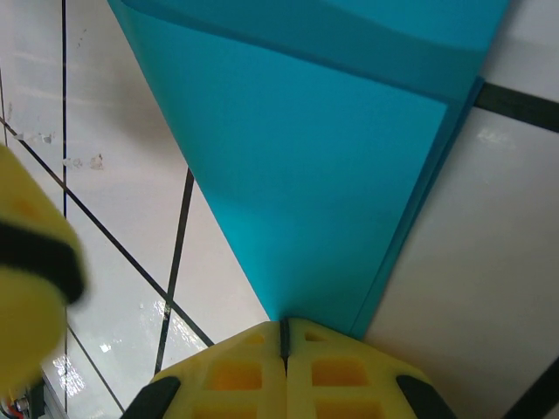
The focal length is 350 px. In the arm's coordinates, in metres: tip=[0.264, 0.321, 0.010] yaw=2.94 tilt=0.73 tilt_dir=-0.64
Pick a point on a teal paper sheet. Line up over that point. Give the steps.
Teal paper sheet: pixel (313, 113)
Where the gripper would land: (292, 336)
Error right in the image ~ 0.013 m
Error up in the image ~ 0.058 m
Image right, in the arm's axes = (cos(yaw), sin(yaw)) = (cos(2.94), sin(2.94)) = (-0.980, 0.200)
Image up, in the arm's axes = (-sin(yaw), cos(yaw)) = (-0.200, -0.980)
Move = error right * image right + error up * image up = 0.013 * (-0.980, 0.200) + 0.058 * (-0.200, -0.980) = (-0.024, -0.054) m
Goal = tip + move = (0.264, 0.321) + (-0.024, -0.054) = (0.240, 0.267) m
Distance to move = sqrt((-0.024)**2 + (-0.054)**2) = 0.059 m
Lined up before the move (within 0.02 m)? 0.059 >= 0.02, so no
